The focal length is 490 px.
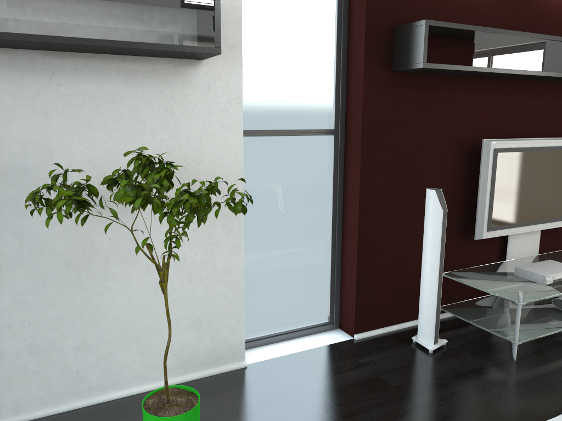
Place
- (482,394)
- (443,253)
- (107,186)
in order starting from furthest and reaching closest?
1. (443,253)
2. (482,394)
3. (107,186)

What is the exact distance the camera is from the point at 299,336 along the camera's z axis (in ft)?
12.2

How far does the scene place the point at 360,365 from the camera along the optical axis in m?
3.31

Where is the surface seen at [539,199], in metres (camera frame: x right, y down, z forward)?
(2.20, -0.10, 4.14)

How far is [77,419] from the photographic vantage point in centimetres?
271

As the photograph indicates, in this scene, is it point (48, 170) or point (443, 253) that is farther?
point (443, 253)

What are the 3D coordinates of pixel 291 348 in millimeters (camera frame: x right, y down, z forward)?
(78, 1006, 3548)

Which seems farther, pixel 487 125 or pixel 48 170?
pixel 487 125

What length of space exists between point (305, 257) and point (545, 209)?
2211mm

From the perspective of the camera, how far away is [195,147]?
9.48 ft

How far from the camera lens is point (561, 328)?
3586mm

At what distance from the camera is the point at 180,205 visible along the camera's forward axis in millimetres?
2093

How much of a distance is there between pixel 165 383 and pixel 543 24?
4.05 m

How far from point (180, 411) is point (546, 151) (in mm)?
3537

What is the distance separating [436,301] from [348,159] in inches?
47.1

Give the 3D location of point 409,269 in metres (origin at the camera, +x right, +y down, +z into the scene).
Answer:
(1.02, 0.47, 3.86)

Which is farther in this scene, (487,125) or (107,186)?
(487,125)

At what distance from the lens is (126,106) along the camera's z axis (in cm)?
267

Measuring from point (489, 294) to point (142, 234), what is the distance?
314 centimetres

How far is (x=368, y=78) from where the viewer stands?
3.37m

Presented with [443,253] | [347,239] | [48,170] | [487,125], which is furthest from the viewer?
[487,125]

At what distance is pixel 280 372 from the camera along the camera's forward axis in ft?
10.5

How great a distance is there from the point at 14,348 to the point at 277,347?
5.61ft
